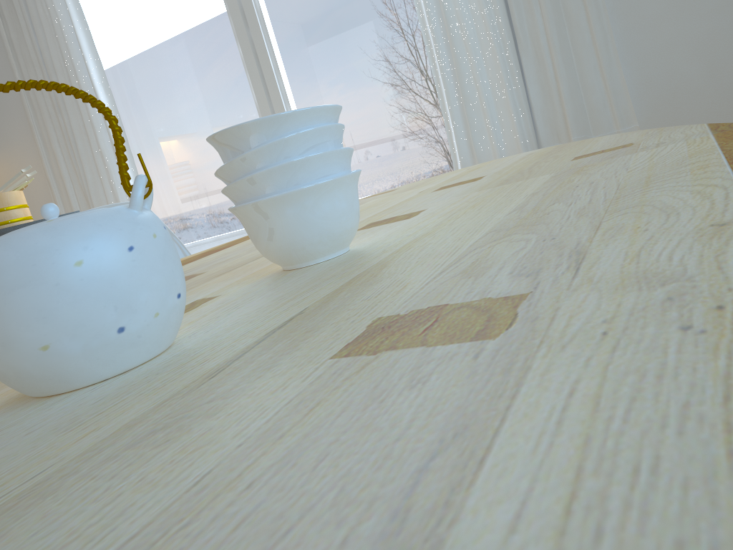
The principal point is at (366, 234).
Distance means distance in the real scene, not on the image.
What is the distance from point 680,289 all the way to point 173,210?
3815 millimetres

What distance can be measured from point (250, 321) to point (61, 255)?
5.6 inches

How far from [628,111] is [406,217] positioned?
194cm

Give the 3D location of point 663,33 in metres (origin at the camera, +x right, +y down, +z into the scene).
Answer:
(1.14, -0.78, 2.44)

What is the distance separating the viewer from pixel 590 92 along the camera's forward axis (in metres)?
2.52

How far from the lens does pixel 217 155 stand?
361 cm

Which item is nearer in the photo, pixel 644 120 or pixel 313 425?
pixel 313 425

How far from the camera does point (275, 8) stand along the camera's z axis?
324 cm

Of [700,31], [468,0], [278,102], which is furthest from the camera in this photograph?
[278,102]

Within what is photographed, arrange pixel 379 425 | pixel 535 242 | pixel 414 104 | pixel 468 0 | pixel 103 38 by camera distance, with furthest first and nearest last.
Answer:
pixel 103 38 → pixel 414 104 → pixel 468 0 → pixel 535 242 → pixel 379 425

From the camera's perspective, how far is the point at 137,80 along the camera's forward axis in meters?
3.74

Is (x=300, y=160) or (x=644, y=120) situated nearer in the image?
(x=300, y=160)

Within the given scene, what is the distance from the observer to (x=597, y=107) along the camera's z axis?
8.28ft

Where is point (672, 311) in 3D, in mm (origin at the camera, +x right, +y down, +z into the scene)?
(119, 30, 247)

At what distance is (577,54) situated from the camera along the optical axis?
2520mm

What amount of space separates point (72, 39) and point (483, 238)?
381 cm

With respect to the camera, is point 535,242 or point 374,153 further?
point 374,153

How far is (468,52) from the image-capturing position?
267 centimetres

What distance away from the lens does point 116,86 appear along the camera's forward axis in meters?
3.82

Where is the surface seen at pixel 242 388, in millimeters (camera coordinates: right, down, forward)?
(-61, 75, 311)

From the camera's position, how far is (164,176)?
3.82 meters

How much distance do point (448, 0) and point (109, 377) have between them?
2554 mm

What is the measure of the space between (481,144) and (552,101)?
13.4 inches
